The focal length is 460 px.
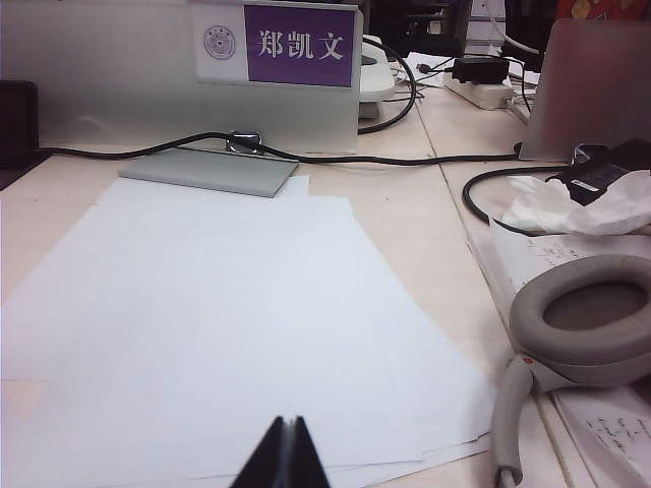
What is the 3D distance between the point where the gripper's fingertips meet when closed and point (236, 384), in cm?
19.5

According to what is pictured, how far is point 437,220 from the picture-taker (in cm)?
45.4

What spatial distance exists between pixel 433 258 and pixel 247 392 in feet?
0.66

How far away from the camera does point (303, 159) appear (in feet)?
1.83

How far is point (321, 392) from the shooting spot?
0.28 meters

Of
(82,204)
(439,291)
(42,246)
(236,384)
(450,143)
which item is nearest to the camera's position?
(236,384)

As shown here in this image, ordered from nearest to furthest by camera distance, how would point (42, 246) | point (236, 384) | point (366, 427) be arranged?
point (366, 427) < point (236, 384) < point (42, 246)

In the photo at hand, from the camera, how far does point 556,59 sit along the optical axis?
52.6 cm

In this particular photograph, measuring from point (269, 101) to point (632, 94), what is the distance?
0.43 meters

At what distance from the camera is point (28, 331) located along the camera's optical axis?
0.31 metres

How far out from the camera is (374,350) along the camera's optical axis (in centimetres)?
30.5

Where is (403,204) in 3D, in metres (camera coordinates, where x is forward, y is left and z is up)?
(0.479, -0.075, 0.039)

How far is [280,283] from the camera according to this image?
14.27 inches

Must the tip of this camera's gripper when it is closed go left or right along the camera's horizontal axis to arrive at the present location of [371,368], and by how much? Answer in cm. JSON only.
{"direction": "right", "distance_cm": 3.4}

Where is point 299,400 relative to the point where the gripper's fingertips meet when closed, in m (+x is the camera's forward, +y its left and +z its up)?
(0.174, 0.010, -0.055)

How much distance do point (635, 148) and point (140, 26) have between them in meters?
0.58

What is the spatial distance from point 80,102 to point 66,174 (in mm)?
111

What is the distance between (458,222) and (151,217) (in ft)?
0.97

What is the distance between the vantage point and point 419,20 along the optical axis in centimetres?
260.3

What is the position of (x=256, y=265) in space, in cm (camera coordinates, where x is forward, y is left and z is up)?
(38.1, 6.2, -1.9)

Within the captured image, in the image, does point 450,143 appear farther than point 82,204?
Yes

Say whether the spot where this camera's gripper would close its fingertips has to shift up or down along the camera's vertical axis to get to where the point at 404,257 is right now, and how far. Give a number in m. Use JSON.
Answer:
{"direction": "up", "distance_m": 0.024}

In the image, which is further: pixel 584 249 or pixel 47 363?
pixel 584 249

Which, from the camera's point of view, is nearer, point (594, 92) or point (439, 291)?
point (439, 291)

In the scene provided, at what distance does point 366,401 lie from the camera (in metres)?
0.27

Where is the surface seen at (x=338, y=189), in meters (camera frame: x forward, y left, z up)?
(0.505, -0.007, 0.058)

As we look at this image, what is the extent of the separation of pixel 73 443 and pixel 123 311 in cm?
10.5
